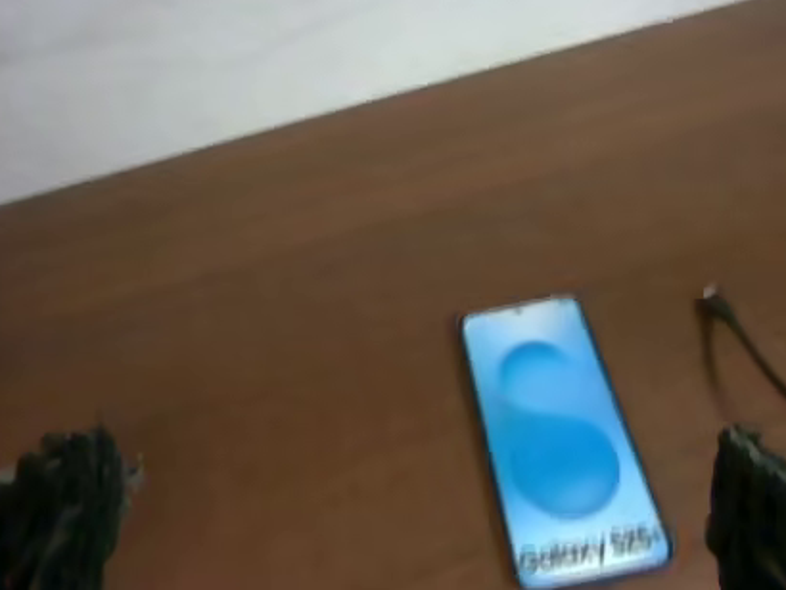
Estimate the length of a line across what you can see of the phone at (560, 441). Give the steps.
Physical span ≈ 7.4 cm
Edge pixels: (491, 457), (626, 427)
Span in the image = √((626 - 491)² + (457 - 427)²) = 138 px
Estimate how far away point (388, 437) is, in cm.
35.3
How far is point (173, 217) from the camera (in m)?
0.49
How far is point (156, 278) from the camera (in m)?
0.45
